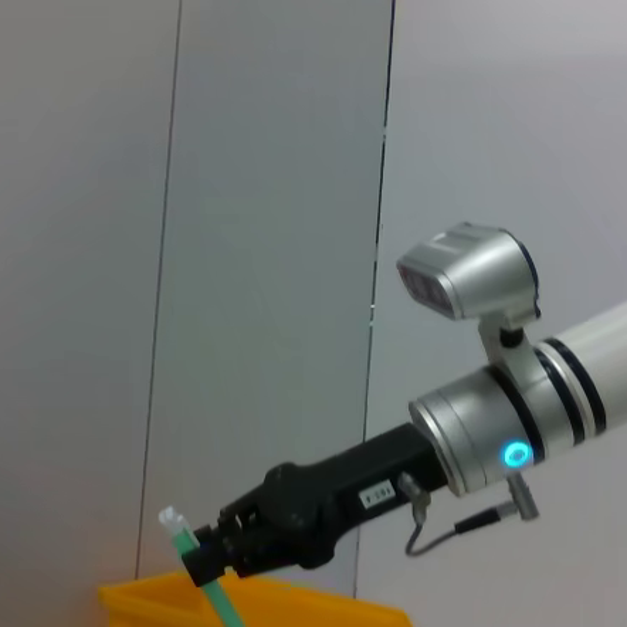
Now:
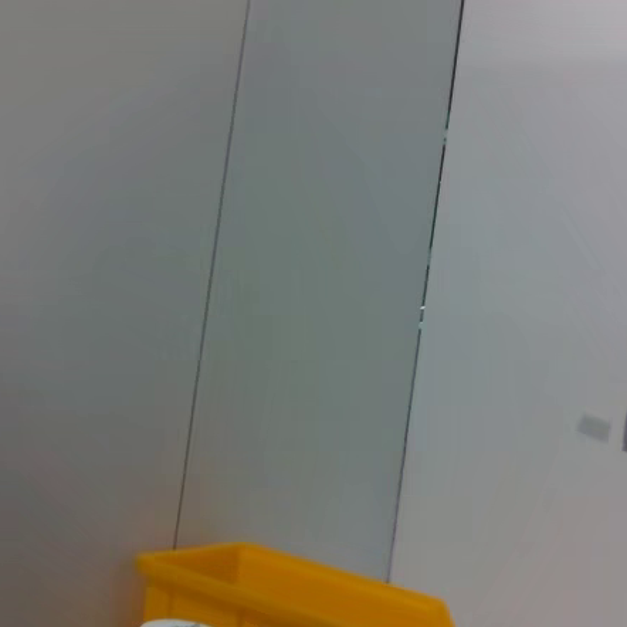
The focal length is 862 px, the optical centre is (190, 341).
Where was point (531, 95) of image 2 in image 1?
[464, 92]
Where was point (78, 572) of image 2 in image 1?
[37, 611]
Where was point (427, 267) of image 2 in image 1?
[375, 268]
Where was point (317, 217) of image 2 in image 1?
[260, 229]
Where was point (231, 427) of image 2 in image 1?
[187, 447]
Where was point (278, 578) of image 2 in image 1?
[243, 596]
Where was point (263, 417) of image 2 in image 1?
[218, 434]
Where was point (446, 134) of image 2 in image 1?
[385, 131]
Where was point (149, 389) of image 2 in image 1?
[99, 417]
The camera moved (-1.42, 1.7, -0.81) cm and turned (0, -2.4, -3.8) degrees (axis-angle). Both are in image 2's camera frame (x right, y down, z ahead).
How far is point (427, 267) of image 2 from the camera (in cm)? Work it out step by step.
Match in image 1: (375, 268)
Lens distortion: small
With the camera's turn undone = (375, 268) rotated by (0, 2.4, 3.8) degrees = (418, 281)
Disparity in y = 281 - 267 = 14 px
Pixels from centre = 281 - 341 = -60 px
Depth = (focal length × move down - pixels from centre × move ahead) / disparity = (862 × 1.7 - (-60) × (-0.81)) / 14 = (1465.4 - 48.6) / 14 = 1416.8 / 14 = 101.2 cm
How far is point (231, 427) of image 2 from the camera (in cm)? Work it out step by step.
Match in image 1: (187, 447)
Lens distortion: small
With the camera's turn undone = (187, 447) rotated by (0, 2.4, 3.8) degrees = (216, 448)
Disparity in y = 448 - 427 = 21 px
Pixels from centre = 448 - 341 = 107 px
Depth = (focal length × move down - pixels from centre × move ahead) / disparity = (862 × 1.7 - 107 × (-0.81)) / 21 = (1465.4 - (-86.67)) / 21 = 1552.07 / 21 = 73.9 cm
